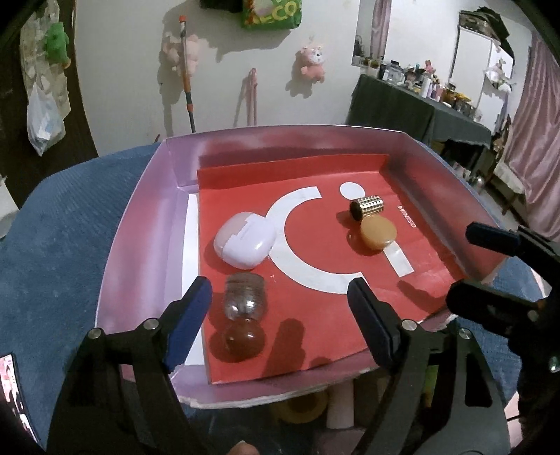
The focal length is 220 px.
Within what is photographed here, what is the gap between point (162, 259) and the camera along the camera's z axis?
171mm

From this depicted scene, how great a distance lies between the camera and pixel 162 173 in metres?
0.192

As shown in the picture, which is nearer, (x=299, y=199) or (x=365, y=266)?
(x=365, y=266)

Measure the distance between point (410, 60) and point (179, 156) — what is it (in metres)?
1.969

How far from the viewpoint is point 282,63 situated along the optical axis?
1.043m

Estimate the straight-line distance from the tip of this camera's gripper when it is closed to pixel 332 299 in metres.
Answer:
0.058

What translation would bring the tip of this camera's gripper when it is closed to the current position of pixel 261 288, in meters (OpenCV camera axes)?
(-0.010, 0.008, 0.007)

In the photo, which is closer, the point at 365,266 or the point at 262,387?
the point at 262,387

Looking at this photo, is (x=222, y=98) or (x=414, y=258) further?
(x=222, y=98)

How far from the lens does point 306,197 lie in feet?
0.795

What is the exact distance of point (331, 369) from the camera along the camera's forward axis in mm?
111

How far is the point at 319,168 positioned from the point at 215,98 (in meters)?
1.146

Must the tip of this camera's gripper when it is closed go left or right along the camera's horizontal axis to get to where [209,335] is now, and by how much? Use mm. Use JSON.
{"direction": "left", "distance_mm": 48}

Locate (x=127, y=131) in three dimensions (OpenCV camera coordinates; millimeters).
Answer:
(-929, -570, 1016)

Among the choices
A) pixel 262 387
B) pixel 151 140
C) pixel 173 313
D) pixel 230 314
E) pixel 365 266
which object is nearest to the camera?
pixel 173 313

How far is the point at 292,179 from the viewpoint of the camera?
26.0 centimetres

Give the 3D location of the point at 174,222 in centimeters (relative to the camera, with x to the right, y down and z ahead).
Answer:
(-10.8, -0.1, 20.8)

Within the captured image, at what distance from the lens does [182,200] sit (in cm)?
23.2

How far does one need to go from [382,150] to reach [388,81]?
135.6 cm

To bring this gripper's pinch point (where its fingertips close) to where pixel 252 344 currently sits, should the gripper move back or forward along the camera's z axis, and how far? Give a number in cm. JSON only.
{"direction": "back", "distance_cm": 2.2}

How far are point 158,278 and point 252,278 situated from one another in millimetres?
83

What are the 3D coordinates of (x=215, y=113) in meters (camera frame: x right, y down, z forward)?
(-0.381, -0.672, 1.157)

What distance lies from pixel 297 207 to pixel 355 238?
7.0 centimetres

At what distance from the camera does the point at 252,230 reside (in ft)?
0.580

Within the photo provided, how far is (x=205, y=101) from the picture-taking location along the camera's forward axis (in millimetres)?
1082

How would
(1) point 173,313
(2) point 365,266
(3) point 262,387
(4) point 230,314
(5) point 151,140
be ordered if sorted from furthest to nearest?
(5) point 151,140
(2) point 365,266
(4) point 230,314
(3) point 262,387
(1) point 173,313

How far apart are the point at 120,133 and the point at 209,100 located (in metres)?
0.608
